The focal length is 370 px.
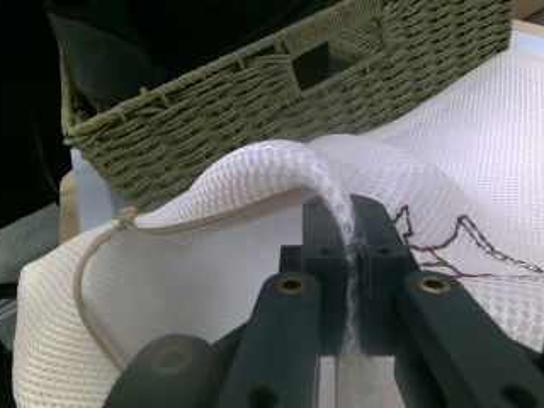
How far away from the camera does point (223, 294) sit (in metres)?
0.200

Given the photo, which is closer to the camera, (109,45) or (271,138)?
(109,45)

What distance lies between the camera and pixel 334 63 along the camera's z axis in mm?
279

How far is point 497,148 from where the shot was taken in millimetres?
269

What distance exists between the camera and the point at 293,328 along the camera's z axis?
60mm

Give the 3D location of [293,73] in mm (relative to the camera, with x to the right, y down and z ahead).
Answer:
(16, -95, 268)

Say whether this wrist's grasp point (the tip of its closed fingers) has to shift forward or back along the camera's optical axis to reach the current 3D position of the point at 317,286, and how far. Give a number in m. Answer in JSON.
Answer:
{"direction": "back", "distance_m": 0.040}

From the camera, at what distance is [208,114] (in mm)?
259

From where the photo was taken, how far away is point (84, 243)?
195mm

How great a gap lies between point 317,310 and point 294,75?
23.4cm

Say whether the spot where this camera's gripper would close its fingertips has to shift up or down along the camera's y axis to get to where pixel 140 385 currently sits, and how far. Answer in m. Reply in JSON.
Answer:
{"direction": "down", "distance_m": 0.019}

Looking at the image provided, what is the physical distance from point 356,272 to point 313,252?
14mm

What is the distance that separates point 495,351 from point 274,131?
0.819 feet

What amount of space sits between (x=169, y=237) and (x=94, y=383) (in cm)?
7.0

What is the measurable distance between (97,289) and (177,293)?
3.7 cm

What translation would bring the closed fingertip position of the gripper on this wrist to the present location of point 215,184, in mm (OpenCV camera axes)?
(-44, -15, 54)

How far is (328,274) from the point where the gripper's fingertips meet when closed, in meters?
0.034

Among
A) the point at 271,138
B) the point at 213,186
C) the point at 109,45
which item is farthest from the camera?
the point at 271,138

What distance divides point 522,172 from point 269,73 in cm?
19.4

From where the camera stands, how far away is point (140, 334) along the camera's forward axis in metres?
0.185

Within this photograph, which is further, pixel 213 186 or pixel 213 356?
pixel 213 186

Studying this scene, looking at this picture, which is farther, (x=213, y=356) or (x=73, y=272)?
(x=73, y=272)

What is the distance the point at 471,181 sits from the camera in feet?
0.840

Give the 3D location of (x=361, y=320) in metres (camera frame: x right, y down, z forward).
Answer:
(0.021, 0.027, 0.083)

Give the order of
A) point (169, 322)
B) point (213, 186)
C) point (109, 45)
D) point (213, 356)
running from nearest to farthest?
1. point (213, 356)
2. point (213, 186)
3. point (169, 322)
4. point (109, 45)

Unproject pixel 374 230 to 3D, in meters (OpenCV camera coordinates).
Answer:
(0.026, 0.007, 0.090)

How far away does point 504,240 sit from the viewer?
8.50 inches
